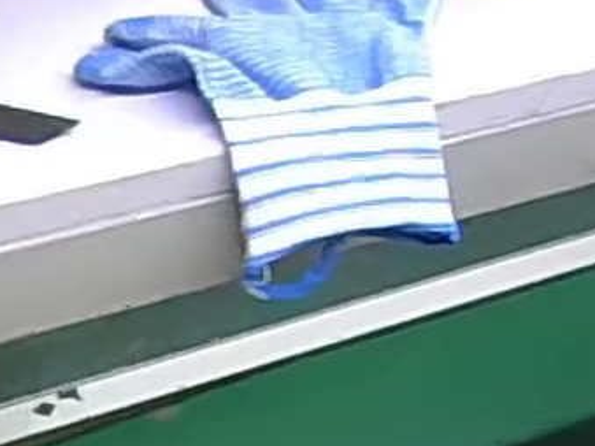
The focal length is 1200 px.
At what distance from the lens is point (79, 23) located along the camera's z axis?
48.7cm

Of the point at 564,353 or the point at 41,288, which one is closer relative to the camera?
the point at 41,288

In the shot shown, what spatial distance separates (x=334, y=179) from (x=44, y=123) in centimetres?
10.4

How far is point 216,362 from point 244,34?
0.636 metres

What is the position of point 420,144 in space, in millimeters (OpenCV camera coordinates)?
(43, -28, 428)

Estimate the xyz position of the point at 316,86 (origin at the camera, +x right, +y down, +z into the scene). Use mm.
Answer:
(7, -49, 428)

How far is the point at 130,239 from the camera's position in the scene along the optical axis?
0.430m

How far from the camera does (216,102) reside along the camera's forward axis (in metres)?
0.415

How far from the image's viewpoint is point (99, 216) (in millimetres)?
398

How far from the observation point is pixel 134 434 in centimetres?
101.6

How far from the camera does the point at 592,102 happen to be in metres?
0.466

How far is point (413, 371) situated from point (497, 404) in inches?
3.15

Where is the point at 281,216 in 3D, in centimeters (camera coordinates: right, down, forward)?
(-0.6, -0.2, 41.3)

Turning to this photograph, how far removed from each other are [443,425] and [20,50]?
0.693 meters

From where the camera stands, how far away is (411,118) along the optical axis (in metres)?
0.427

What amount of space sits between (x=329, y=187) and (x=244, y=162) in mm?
32

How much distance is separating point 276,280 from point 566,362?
2.320 feet

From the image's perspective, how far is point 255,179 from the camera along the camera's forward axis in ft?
1.343

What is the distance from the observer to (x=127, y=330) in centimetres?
105.6

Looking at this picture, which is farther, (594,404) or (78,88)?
(594,404)
